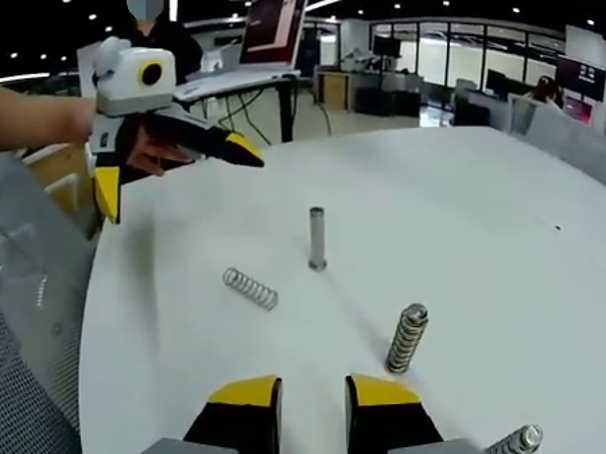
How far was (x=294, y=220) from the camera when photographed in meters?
0.330

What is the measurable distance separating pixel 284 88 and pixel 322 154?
1.171ft

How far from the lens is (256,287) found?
0.231 meters

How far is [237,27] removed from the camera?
4496 mm

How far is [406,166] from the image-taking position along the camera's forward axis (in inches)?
18.77

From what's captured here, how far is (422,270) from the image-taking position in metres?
0.246

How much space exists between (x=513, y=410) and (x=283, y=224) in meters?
0.285

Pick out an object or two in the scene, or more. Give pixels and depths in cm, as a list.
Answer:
- bare metal pin (318, 239): 24.0 cm
- spring (407, 337): 14.0 cm

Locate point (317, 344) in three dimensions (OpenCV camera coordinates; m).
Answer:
(0.010, 0.081, 0.186)

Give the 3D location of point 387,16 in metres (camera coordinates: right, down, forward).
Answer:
(1.769, -4.579, 4.730)

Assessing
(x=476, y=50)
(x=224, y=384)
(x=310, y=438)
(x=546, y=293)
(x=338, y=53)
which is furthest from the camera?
(x=338, y=53)

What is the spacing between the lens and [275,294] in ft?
0.733

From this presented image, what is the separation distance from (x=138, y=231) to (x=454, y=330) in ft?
1.214

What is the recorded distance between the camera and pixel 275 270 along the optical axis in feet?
0.841

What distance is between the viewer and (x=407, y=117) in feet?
15.064

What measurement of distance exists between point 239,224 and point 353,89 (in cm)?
503.3

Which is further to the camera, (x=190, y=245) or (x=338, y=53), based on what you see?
(x=338, y=53)
